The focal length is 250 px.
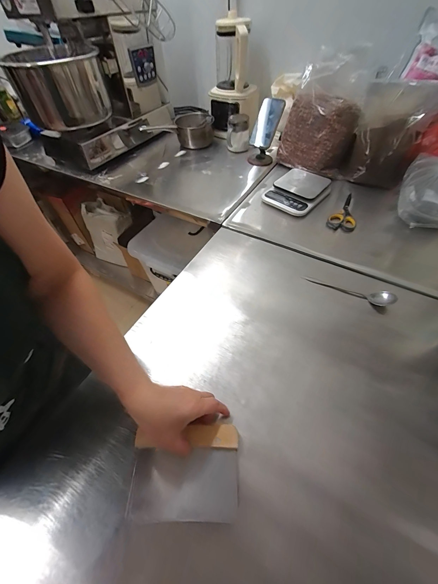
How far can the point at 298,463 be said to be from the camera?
0.35m

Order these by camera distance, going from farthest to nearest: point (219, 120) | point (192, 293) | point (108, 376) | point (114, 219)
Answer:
point (114, 219), point (219, 120), point (192, 293), point (108, 376)

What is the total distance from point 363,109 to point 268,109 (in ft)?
1.00

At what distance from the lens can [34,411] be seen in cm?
37.8

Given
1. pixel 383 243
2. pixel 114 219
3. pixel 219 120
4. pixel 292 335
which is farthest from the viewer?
pixel 114 219

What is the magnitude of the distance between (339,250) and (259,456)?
47.8 centimetres

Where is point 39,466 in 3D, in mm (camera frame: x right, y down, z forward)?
(-259, 252, 354)

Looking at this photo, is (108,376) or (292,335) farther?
(292,335)

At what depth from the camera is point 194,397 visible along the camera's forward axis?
348 mm

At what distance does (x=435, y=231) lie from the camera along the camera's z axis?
619 mm

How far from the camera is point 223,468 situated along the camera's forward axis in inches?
13.64

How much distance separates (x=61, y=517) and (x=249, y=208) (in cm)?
76.0

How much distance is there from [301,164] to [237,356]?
71.1 centimetres

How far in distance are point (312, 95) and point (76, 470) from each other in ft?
3.42

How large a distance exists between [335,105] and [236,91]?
0.45 metres

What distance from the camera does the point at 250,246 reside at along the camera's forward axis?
0.64m

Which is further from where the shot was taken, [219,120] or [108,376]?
[219,120]

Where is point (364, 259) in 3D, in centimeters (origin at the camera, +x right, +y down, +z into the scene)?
(34.4, -7.6, 57.8)

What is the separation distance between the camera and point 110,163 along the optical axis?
3.147ft

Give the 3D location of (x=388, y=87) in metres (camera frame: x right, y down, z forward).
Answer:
(0.440, -0.531, 0.636)

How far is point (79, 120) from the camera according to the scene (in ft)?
2.74

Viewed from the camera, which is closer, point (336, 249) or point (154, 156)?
point (336, 249)

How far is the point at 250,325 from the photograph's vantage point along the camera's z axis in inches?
19.67
